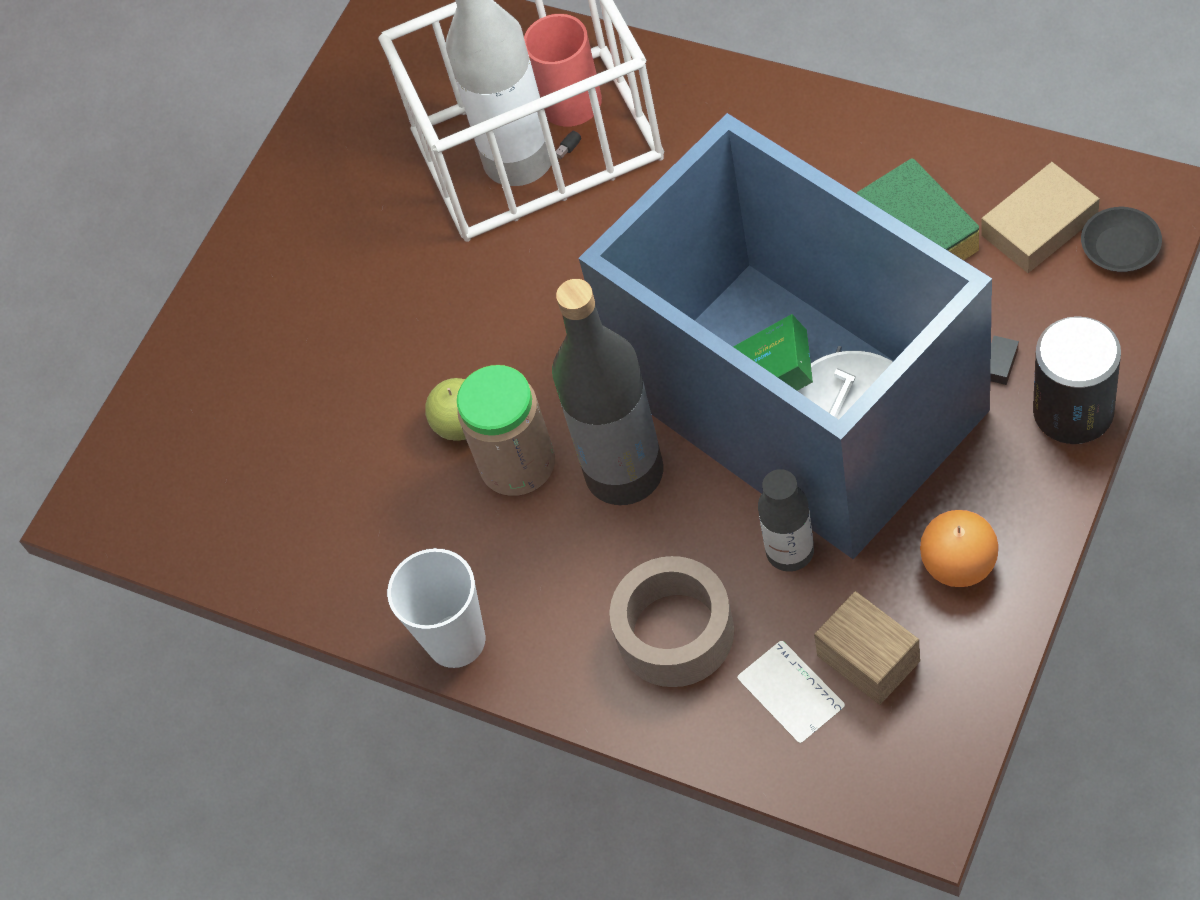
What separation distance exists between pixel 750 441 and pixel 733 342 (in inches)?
7.50

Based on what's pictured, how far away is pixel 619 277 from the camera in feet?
6.22

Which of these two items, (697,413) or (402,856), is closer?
(697,413)

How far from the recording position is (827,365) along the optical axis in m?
2.05

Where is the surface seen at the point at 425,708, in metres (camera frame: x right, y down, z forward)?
(-0.222, 0.329, 2.758)

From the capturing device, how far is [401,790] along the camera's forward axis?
270.7cm

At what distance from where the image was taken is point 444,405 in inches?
80.96

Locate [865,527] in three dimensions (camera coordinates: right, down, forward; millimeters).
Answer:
(239, 70, 1949)

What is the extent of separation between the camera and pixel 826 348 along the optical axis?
6.842 feet

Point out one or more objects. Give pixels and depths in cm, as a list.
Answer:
- plug (568, 144): 224.3 cm
- box (1039, 217): 209.1 cm

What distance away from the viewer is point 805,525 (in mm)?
1919

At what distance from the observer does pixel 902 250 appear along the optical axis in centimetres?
188.9

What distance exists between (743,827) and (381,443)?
0.79 meters

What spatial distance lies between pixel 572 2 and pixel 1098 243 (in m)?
1.41

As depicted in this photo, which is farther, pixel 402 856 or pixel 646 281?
pixel 402 856

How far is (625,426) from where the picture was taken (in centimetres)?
192.1

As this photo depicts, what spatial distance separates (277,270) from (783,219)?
1.803ft

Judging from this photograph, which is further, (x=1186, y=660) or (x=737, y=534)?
(x=1186, y=660)
